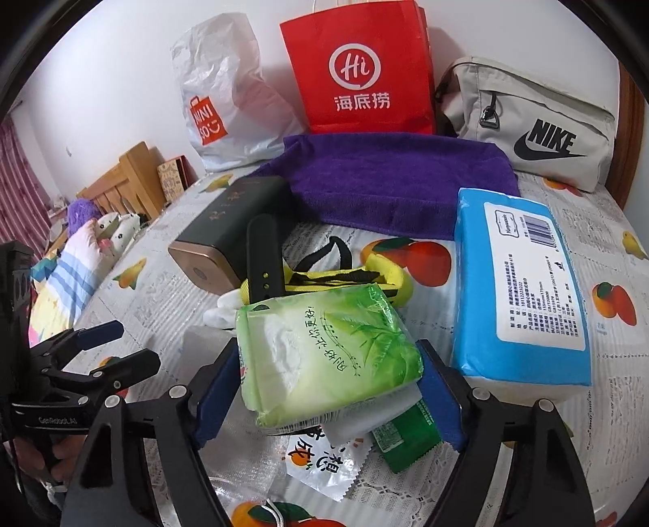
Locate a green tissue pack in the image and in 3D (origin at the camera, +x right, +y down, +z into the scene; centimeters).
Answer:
(329,357), at (0.0, 3.3, 9.6)

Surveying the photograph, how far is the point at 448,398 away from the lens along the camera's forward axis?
7.2 cm

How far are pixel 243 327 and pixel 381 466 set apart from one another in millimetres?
114

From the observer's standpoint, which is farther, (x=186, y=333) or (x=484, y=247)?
(x=186, y=333)

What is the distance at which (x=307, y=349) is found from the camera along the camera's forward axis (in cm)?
9.7

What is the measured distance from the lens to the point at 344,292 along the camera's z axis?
12.0 centimetres

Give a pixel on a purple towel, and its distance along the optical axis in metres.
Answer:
(398,178), 0.306 metres

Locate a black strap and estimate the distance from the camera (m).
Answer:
(264,260), 0.135 m

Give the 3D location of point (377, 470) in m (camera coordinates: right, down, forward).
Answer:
(0.028, 0.115, 0.113)

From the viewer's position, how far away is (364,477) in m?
0.111

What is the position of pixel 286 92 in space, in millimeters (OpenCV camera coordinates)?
(-88, -377, 407)

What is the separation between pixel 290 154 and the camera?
371 mm

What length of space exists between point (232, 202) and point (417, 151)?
0.293 m

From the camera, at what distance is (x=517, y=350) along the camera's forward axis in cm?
9.1

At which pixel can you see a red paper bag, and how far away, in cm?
[361, 69], 29.0 cm

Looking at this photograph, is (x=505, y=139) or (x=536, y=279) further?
(x=505, y=139)

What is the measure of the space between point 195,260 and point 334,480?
0.200m

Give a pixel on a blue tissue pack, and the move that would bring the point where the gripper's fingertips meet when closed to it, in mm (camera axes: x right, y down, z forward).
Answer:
(523, 292), offset (107, -27, -21)

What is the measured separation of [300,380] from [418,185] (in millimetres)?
281

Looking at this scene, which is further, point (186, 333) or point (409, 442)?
point (186, 333)

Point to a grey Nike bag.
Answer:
(536,122)

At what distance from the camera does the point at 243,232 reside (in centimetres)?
20.4

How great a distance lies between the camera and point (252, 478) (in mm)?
118
